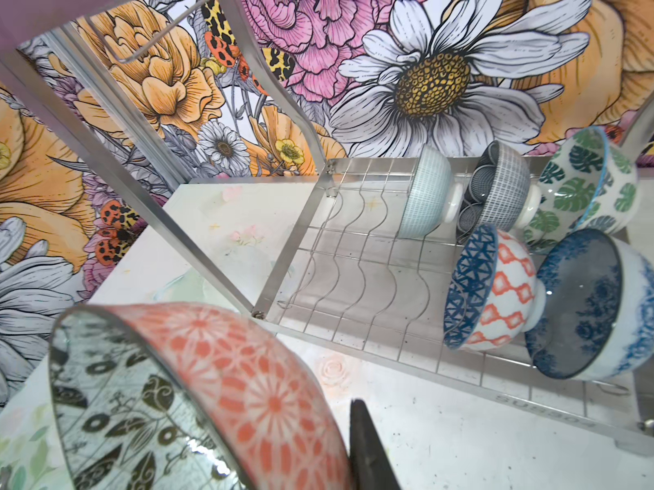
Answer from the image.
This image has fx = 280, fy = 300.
- lens-to-spot at pixel column 612, row 216 distance (cm): 23.5
- lens-to-spot at pixel column 567, row 260 distance (cm): 25.4
- lens-to-spot at pixel column 411, row 219 distance (cm): 31.7
- lens-to-spot at pixel column 61, row 102 distance (cm): 16.7
- lens-to-spot at pixel column 378, row 154 distance (cm): 52.3
